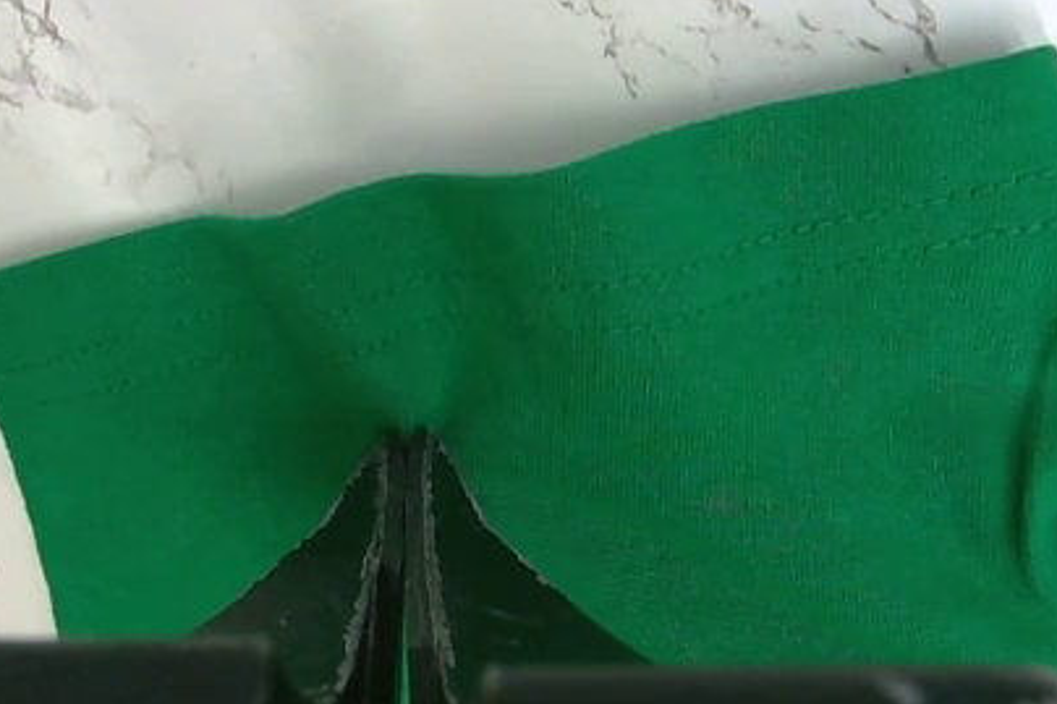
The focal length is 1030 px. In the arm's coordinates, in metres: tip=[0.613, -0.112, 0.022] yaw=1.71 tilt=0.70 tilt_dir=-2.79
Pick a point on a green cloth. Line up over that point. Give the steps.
Green cloth: at (783, 375)
Where the gripper would land: (407, 460)
Error right in the picture ≈ 0.052 m
Error up in the picture ≈ 0.015 m
Picture right, in the arm's axes = (cos(yaw), sin(yaw)) = (cos(1.71), sin(1.71)) = (-0.139, 0.990)
Picture up, in the arm's axes = (-sin(yaw), cos(yaw)) = (-0.990, -0.139)
Move = error right * picture right + error up * picture up = 0.052 * (-0.139, 0.990) + 0.015 * (-0.990, -0.139) = (-0.022, 0.049) m
Target = tip + move = (0.613, -0.112) + (-0.022, 0.049) = (0.591, -0.063) m
Distance to move = sqrt((-0.022)^2 + 0.049^2) = 0.054 m
Already lined up (within 0.02 m)? 0.054 >= 0.02, so no
